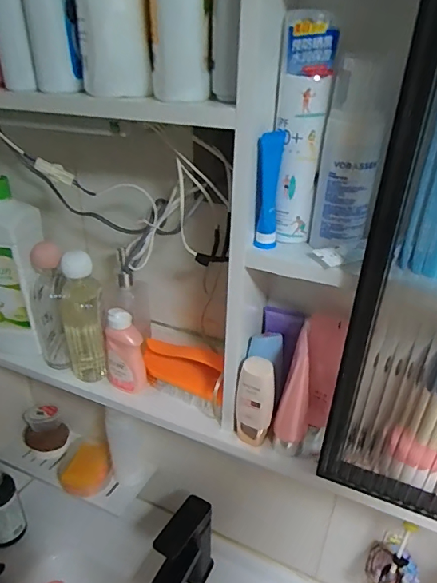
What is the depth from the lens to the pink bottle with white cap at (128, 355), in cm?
57.1
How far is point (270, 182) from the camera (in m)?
0.386
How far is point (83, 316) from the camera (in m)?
0.559
